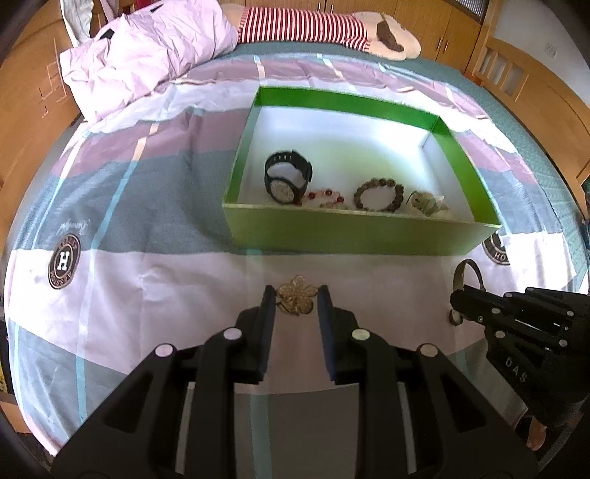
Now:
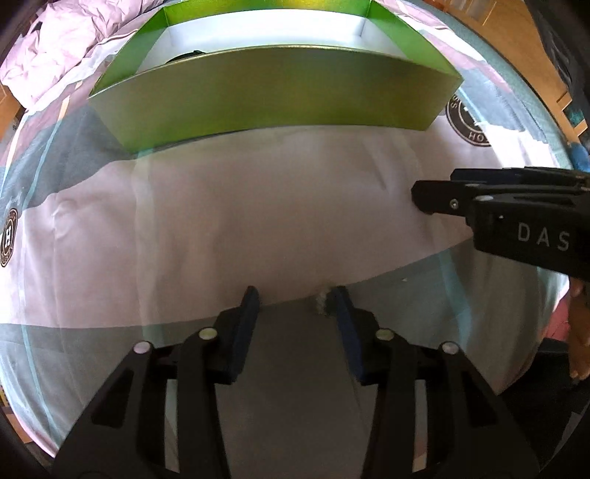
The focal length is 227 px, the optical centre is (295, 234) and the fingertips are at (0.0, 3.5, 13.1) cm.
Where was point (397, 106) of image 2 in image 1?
[448, 246]
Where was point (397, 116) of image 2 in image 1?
[445, 250]
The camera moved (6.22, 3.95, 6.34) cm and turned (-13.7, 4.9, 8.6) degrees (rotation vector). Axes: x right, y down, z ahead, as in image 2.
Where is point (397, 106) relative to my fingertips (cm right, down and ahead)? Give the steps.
Match in image 1: (448, 246)
Lens distortion: too large to triangulate
Estimated depth ~ 14.4 cm
Right of the camera ~ 8.0 cm
Down from the camera ~ -10.1 cm
Offset = (right, down, depth) - fingertips = (8.0, -10.1, 14.4) - (0.0, 3.5, 13.1) = (8.0, -13.6, 1.3) cm
If I closed now, would that point be between the fingertips? no
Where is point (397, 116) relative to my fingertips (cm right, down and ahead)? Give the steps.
Match in image 1: (445, 250)
Lens distortion: too large to triangulate
Estimated depth ~ 15.6 cm
Right of the camera ~ 8.5 cm
Down from the camera ~ -9.8 cm
Offset = (right, down, depth) - fingertips = (8.5, -9.8, 15.6) - (0.0, 3.5, 13.1) = (8.5, -13.3, 2.5) cm
If I closed now, would that point be between the fingertips? no
